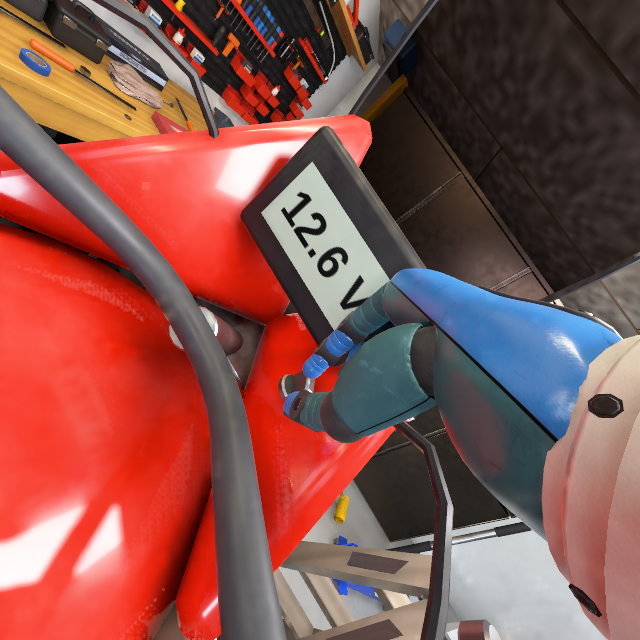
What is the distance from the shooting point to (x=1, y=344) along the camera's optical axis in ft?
0.452

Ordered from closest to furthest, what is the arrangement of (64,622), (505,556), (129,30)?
(64,622) < (129,30) < (505,556)

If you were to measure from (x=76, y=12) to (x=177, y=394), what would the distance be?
1.425 metres

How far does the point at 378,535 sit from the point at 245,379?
2.700 metres

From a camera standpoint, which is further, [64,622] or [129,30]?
[129,30]

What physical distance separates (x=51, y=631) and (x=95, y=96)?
1324 millimetres

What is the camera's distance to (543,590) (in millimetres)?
2214

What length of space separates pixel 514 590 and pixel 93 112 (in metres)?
4.072

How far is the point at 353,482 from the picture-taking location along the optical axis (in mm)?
2378

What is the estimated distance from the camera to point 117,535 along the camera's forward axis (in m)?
0.141

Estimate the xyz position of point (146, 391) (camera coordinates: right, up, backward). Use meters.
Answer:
(-0.123, -0.051, -0.191)

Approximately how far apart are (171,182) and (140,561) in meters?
0.255

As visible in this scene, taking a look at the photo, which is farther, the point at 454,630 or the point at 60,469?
the point at 454,630

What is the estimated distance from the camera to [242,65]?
154.8 cm

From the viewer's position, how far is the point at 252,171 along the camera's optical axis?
0.241 meters

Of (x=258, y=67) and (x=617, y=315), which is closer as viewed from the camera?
(x=617, y=315)

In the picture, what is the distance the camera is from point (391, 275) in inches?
7.96

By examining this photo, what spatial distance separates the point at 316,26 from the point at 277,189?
6.940 feet

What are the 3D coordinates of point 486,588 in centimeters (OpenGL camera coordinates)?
(147.8, -238.3, -239.4)

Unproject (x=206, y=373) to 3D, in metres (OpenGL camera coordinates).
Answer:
(-0.077, -0.036, -0.183)

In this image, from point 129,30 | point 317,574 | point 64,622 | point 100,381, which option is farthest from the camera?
point 129,30

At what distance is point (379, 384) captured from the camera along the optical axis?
0.086 meters

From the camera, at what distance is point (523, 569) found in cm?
225.1
